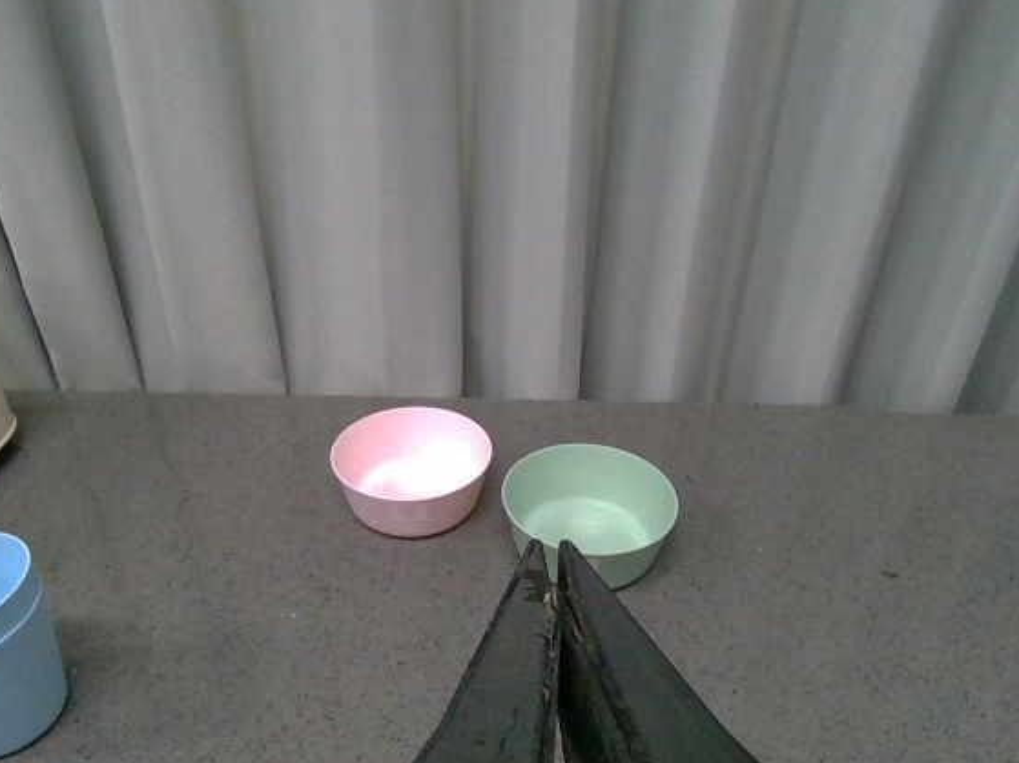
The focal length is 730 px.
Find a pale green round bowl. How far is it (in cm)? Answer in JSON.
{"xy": [593, 496], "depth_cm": 54.7}
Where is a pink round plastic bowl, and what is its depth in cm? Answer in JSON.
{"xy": [411, 465], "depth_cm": 59.4}
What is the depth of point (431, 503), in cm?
49.6
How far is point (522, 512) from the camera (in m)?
0.524
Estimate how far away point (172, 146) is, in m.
0.563
